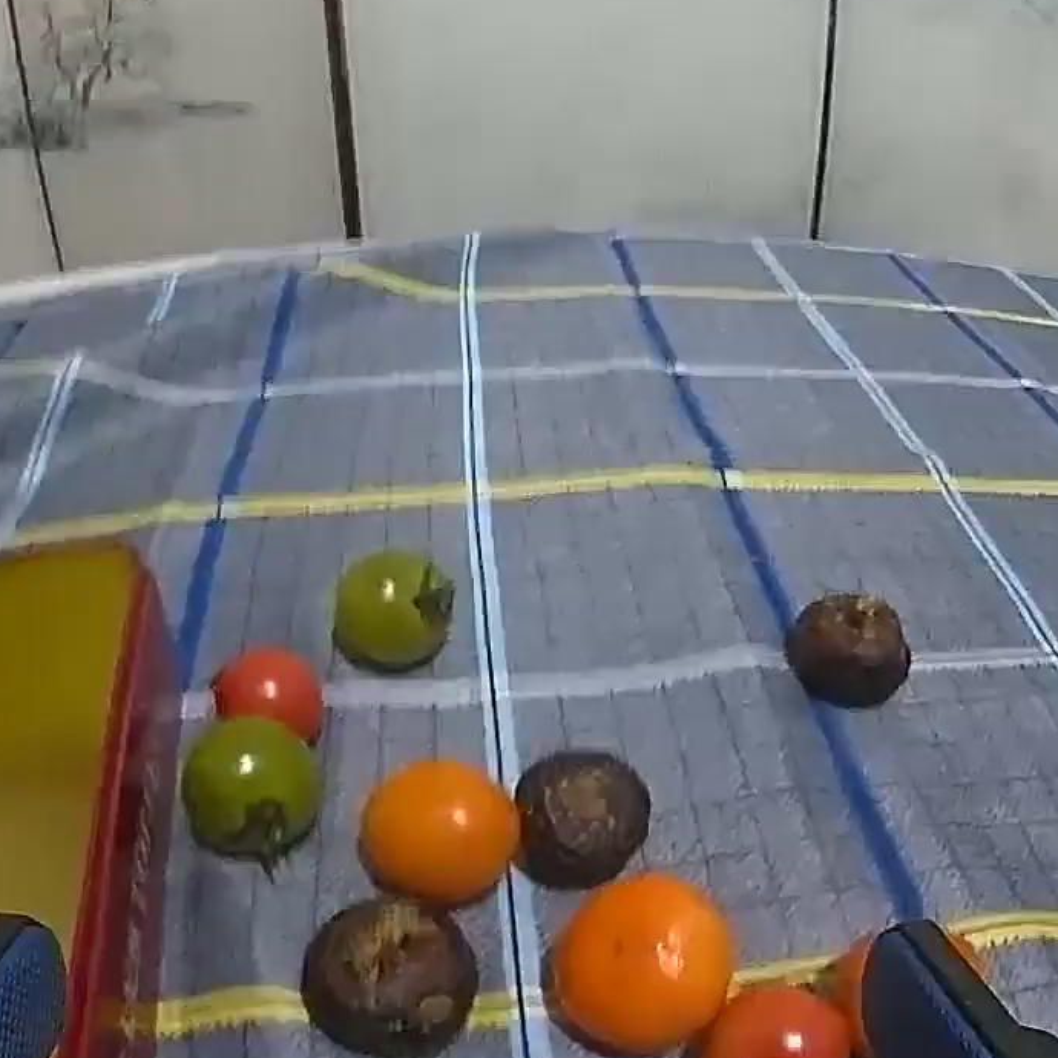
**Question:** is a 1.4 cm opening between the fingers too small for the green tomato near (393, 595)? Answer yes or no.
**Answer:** yes

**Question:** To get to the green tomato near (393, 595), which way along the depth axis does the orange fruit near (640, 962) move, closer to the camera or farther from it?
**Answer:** farther

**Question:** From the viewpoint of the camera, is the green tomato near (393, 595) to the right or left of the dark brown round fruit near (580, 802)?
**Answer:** left

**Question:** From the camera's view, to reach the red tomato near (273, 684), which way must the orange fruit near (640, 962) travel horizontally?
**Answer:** left

